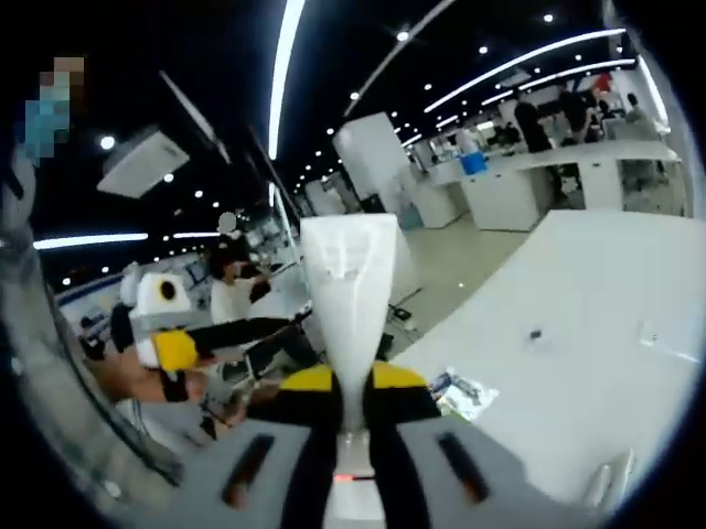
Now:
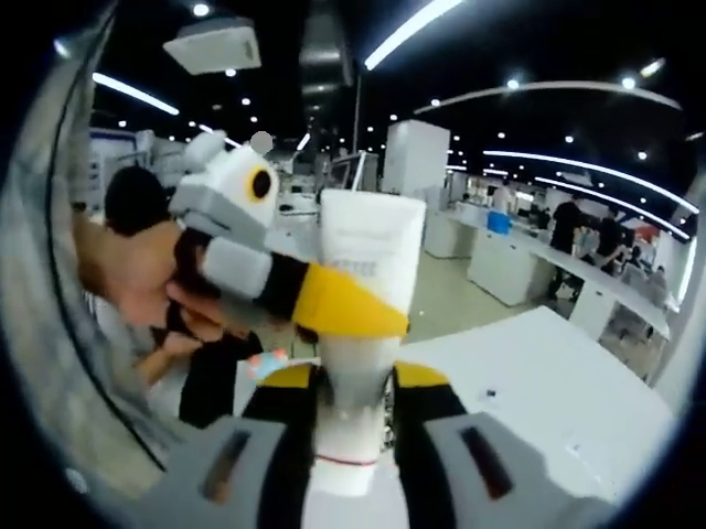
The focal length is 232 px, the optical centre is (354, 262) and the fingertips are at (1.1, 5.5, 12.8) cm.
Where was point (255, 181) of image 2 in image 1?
[163, 291]
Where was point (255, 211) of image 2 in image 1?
[174, 307]
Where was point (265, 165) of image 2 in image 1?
[165, 277]
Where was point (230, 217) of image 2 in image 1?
[165, 321]
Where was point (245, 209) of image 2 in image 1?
[169, 311]
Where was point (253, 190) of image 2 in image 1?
[165, 297]
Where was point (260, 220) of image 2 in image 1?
[178, 312]
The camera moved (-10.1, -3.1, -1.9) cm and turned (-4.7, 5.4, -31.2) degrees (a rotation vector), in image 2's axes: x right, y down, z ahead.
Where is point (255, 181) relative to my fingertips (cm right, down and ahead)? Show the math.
Match in image 1: (163, 291)
Lens distortion: too large to triangulate
Estimated depth ~ 14.7 cm
Right of the camera ~ -7.1 cm
Down from the camera ~ -5.8 cm
Offset = (right, down, depth) - fingertips = (-7.1, -5.8, 14.7) - (1.1, 5.5, 12.8) = (-8.2, -11.3, 1.9) cm
Between the fingers? no
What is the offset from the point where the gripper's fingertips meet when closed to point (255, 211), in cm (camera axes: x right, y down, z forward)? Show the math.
Match in image 1: (174, 307)
Lens distortion: too large to triangulate
Estimated depth ~ 15.8 cm
Right of the camera ~ -7.4 cm
Down from the camera ~ -3.8 cm
Offset = (right, down, depth) - fingertips = (-7.4, -3.8, 15.8) - (1.1, 5.5, 12.8) = (-8.5, -9.3, 3.0) cm
Between the fingers? no
